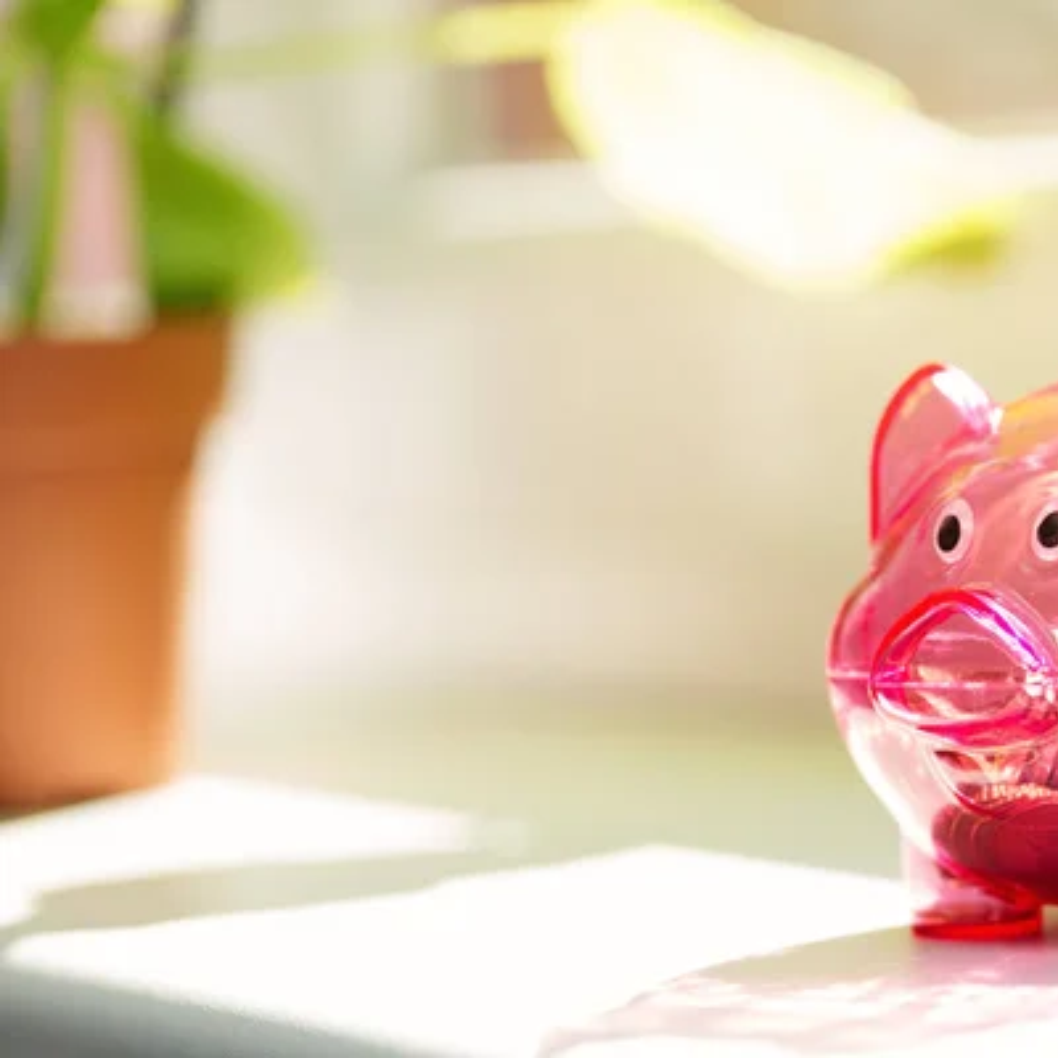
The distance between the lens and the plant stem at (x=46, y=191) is 73.3 cm.
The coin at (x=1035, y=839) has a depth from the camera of 53.4 cm.
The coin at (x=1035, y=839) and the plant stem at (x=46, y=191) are 29.5 cm apart.
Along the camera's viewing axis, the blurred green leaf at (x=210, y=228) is 74.7 cm out.
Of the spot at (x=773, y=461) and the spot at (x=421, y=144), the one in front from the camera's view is the spot at (x=773, y=461).
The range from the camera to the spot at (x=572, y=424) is 90.0 cm.
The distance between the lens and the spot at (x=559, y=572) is 90.6 cm.
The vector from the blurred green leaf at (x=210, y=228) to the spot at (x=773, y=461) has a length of 15.4 cm.
